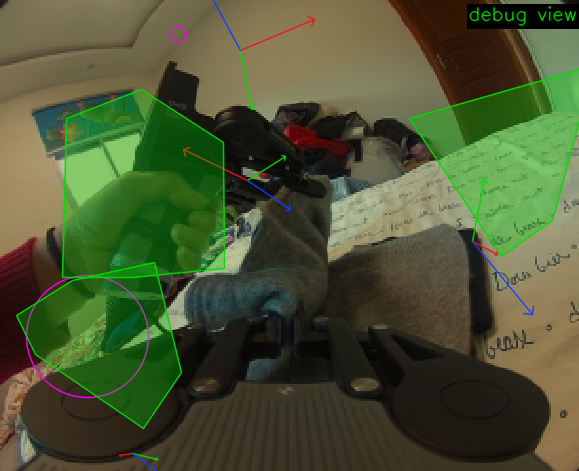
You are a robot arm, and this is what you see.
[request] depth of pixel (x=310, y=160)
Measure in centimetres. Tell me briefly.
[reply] Around 179.9 cm.
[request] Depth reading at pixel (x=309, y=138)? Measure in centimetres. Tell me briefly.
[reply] 180.8 cm.
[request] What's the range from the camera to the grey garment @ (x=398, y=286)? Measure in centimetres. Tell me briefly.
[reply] 24.4 cm from the camera.
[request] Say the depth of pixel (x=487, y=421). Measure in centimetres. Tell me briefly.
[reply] 3.5 cm from the camera.
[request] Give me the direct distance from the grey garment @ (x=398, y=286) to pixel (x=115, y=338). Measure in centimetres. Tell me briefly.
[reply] About 65.6 cm, straight-line.
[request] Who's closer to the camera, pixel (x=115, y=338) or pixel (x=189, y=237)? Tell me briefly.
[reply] Pixel (x=189, y=237) is closer to the camera.
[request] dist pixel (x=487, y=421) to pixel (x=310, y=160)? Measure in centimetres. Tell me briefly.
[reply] About 186.7 cm.
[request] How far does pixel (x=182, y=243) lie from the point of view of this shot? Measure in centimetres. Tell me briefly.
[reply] 17.6 cm.
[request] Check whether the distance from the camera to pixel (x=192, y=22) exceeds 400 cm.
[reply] nope
